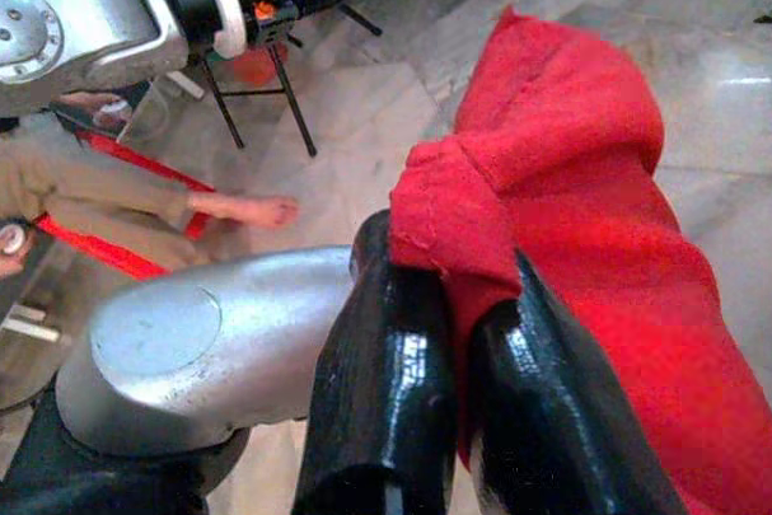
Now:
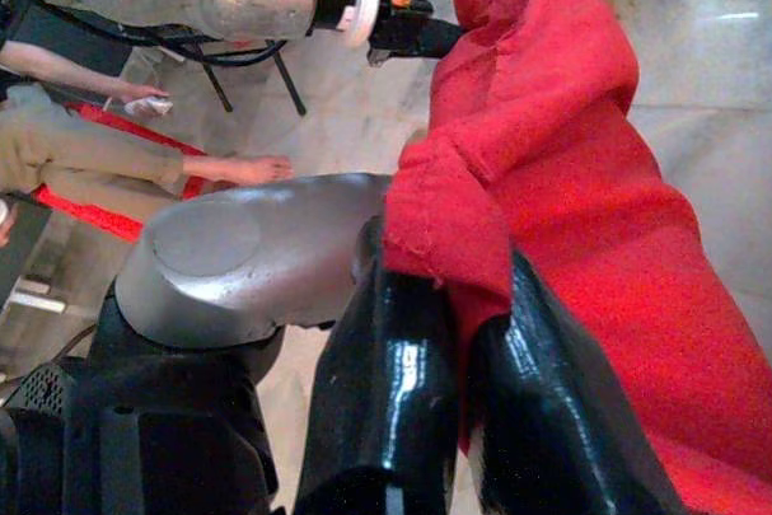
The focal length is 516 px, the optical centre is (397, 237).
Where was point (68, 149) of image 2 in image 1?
[71, 179]
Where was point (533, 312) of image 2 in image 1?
on the gripper
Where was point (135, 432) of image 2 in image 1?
out of view
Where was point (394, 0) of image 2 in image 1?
moved
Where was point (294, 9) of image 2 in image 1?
moved
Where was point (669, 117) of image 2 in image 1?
[689, 180]
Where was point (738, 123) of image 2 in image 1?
[762, 191]
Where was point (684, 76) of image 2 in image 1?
[705, 139]
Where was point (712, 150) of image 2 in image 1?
[735, 217]
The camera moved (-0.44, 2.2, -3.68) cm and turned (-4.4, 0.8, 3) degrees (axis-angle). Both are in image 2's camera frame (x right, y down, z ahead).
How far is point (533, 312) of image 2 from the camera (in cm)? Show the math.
In image 1: it moves with the camera, so can't triangulate
Depth by eye: about 6.0 cm
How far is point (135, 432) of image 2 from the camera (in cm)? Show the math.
In image 1: out of view, so can't triangulate
Depth by eye: about 17.8 cm
